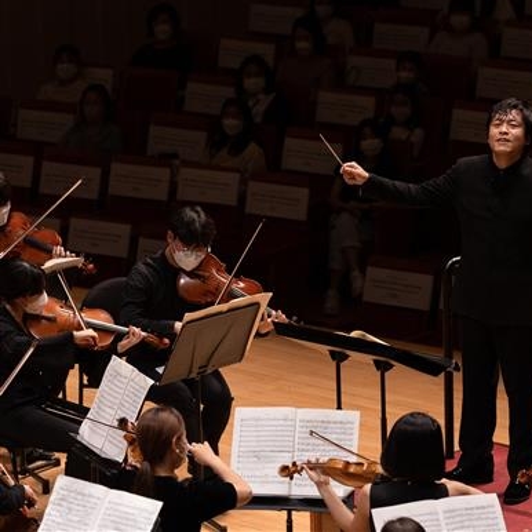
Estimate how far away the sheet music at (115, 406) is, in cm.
871.9
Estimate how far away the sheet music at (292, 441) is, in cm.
846.1
